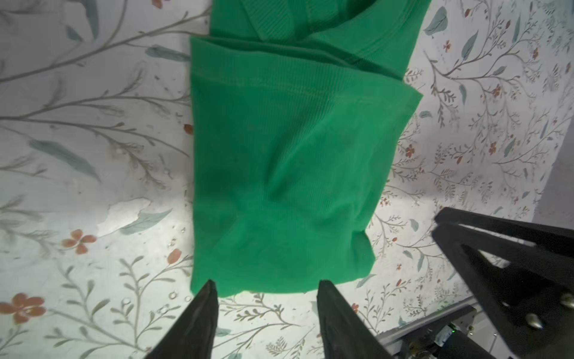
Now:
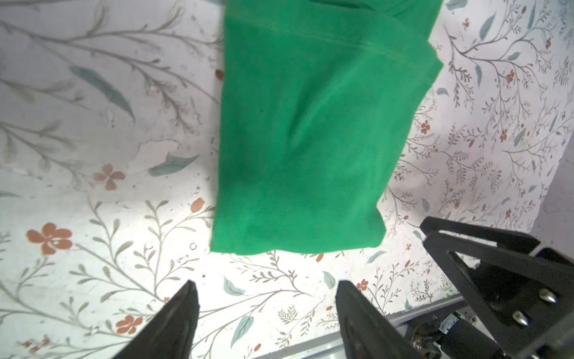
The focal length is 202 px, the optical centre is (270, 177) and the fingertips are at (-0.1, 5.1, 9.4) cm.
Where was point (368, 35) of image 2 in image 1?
[336, 88]
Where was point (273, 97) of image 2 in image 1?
[245, 146]
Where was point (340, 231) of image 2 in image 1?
[326, 264]
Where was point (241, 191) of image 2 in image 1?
[219, 237]
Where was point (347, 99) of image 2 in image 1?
[323, 142]
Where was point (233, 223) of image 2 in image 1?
[214, 268]
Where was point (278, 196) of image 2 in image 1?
[258, 238]
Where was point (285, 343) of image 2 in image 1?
out of view
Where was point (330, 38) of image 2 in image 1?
[299, 89]
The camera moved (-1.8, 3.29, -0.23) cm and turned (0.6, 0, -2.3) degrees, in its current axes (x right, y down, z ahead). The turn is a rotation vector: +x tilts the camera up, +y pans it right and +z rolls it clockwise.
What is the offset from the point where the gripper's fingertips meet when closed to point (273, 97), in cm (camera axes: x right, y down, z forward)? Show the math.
Same point in image 1: (245, 146)
Lens distortion: small
Without the rotation = (245, 146) rotated by (-0.6, 0, 2.3) degrees = (246, 147)
Parallax in y = 147 − 97 = 50 px
Pixels from centre = 147 − 177 = -30 px
Depth = (focal length × move down − pixels from centre × move ahead) / parallax = (202 × 3.29 − (-30) × (-0.23)) / 50 = (664.58 − 6.9) / 50 = 657.68 / 50 = 13.2 cm
Right of the camera ≈ 0.2 cm
Down from the camera ≈ -4.9 cm
From the fingertips = (right, down, depth) − fingertips = (0.2, -4.9, 13.2) − (-0.1, 5.1, 9.4) = (0.3, -10.0, 3.8) cm
Would closing now pinch that exact spot? no
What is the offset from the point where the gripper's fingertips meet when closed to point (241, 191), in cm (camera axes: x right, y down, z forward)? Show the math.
Same point in image 1: (219, 237)
Lens distortion: small
Without the rotation = (219, 237) rotated by (-0.6, 0, 2.3) degrees = (216, 237)
Parallax in y = 237 − 191 = 46 px
Pixels from centre = 237 − 177 = 60 px
Depth = (focal length × move down − pixels from centre × move ahead) / parallax = (202 × 3.29 − 60 × (-0.23)) / 46 = (664.58 − (-13.8)) / 46 = 678.38 / 46 = 14.7 cm
Right of the camera = (x − centre x) × depth / focal length = (241 − 270) × 14.7 / 202 = -2.1 cm
Down from the camera = (y − centre y) × depth / focal length = (191 − 177) × 14.7 / 202 = 1.0 cm
From the fingertips = (right, down, depth) − fingertips = (-2.1, 1.0, 14.7) − (-0.1, 5.1, 9.4) = (-2.0, -4.1, 5.3) cm
Would closing now pinch that exact spot? no
